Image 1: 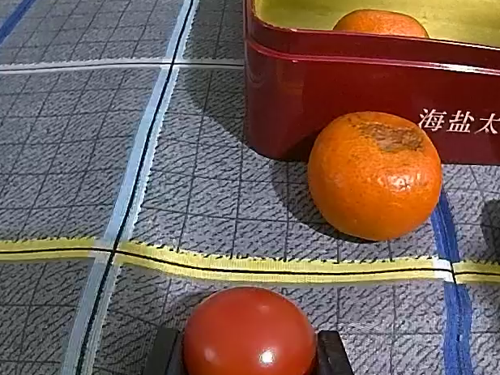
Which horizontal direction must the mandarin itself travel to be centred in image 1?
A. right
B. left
B
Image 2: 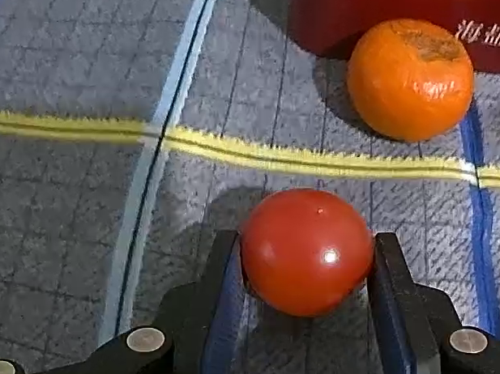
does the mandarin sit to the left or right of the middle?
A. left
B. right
B
